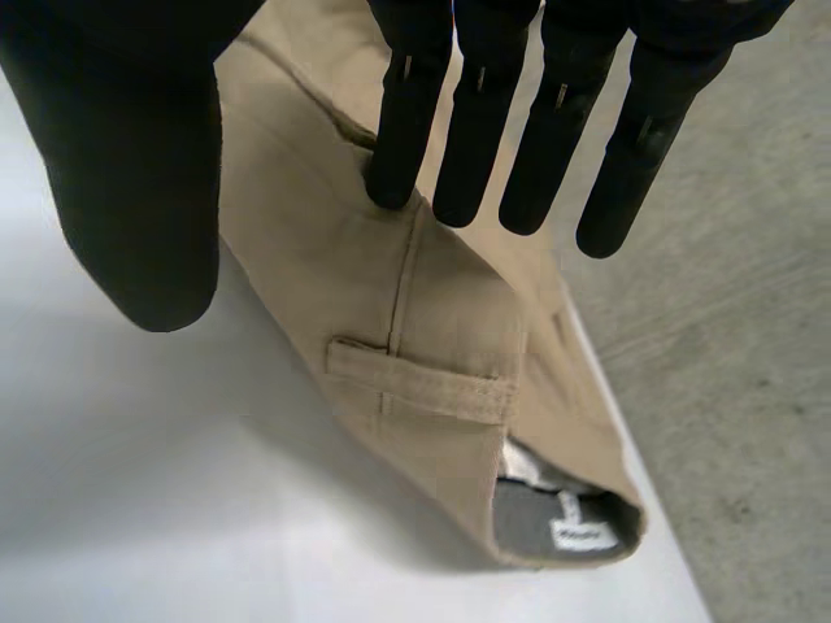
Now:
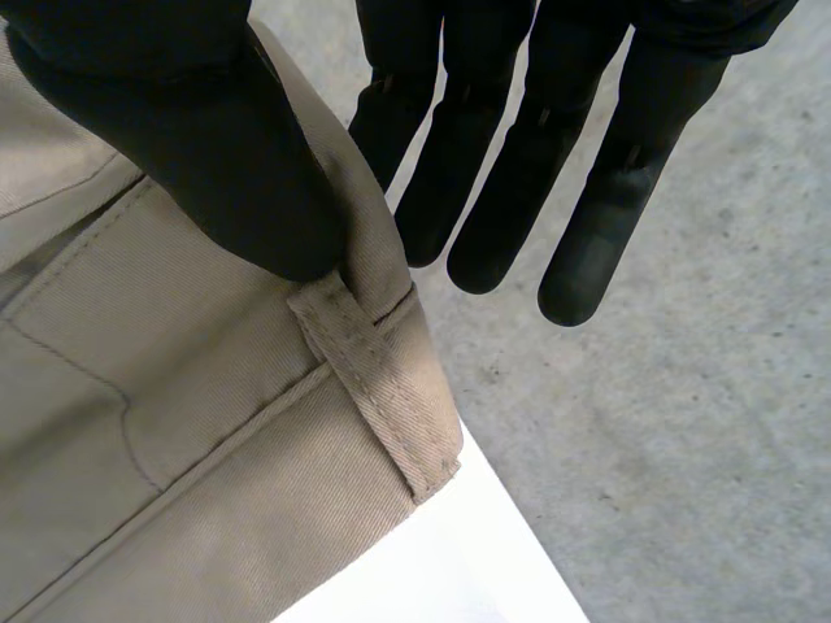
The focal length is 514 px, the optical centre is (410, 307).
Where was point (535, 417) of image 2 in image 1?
[799, 587]
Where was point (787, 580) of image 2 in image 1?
out of view
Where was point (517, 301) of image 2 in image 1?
[793, 427]
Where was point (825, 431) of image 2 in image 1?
out of view
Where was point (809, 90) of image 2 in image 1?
out of view
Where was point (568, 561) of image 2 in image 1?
out of view
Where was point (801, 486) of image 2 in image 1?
out of view
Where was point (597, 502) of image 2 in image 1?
out of view
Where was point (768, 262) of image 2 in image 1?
out of view
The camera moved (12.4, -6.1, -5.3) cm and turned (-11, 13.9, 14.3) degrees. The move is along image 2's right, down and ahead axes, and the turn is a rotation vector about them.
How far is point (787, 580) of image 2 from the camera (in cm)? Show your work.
Same point in image 1: out of view, so can't triangulate
Depth ≈ 55.4 cm
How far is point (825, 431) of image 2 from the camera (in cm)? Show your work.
Same point in image 1: out of view, so can't triangulate
Depth ≈ 53.3 cm
